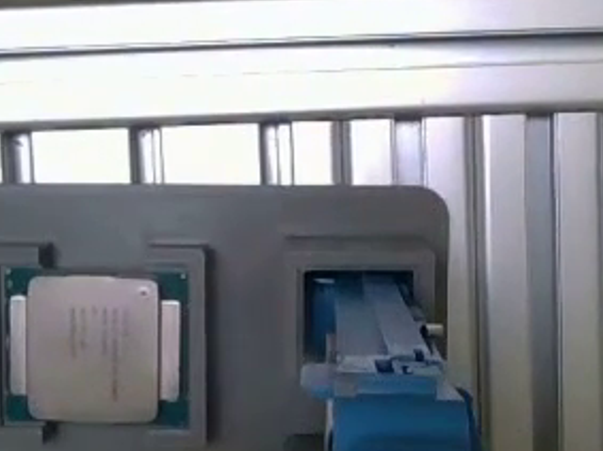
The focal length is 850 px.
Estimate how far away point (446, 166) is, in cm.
26.3
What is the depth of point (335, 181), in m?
0.26
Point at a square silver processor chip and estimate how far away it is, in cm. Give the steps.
Location: (90, 373)
Edge pixels: (91, 277), (91, 422)
Size in the image = 422 - 277 = 145 px
True size ≈ 4.3 cm
Distance = focal length × true size / size in the image = 850 × 4.3 / 145 = 25.2 cm
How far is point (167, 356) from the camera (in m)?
0.25
